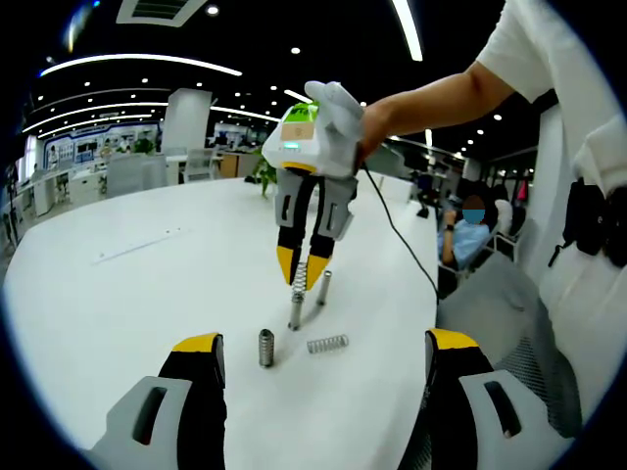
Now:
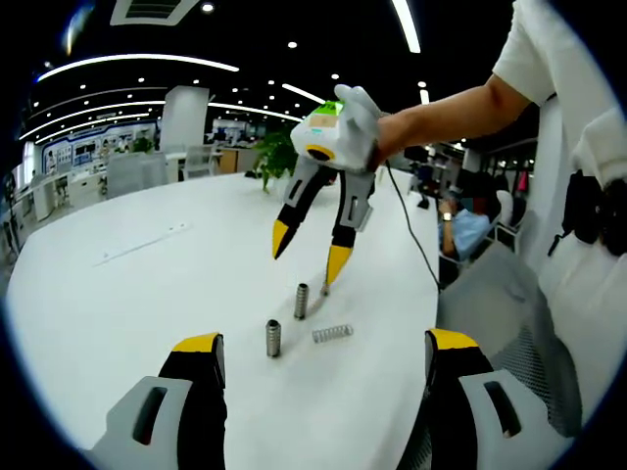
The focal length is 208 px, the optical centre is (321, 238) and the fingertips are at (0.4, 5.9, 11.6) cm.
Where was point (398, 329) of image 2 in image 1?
[394, 339]
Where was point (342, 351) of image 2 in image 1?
[338, 361]
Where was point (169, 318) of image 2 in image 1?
[164, 322]
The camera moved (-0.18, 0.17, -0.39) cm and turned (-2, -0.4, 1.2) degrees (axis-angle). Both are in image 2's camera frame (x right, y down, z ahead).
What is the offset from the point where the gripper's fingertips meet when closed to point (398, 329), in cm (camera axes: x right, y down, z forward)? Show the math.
In image 1: (394, 339)
Lens distortion: too large to triangulate
Depth ≈ 28.0 cm
Right of the camera ≈ 11.6 cm
Down from the camera ≈ 13.9 cm
Offset = (right, down, depth) - fingertips = (11.6, 13.9, 28.0) - (0.4, 5.9, 11.6) = (11.2, 8.0, 16.4) cm
Is that point where the fingertips would close? no
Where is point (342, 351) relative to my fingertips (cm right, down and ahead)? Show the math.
In image 1: (338, 361)
Lens distortion: too large to triangulate
Depth ≈ 23.6 cm
Right of the camera ≈ 2.7 cm
Down from the camera ≈ 14.4 cm
Offset = (right, down, depth) - fingertips = (2.7, 14.4, 23.6) - (0.4, 5.9, 11.6) = (2.3, 8.5, 12.0) cm
Is that point where the fingertips would close? no
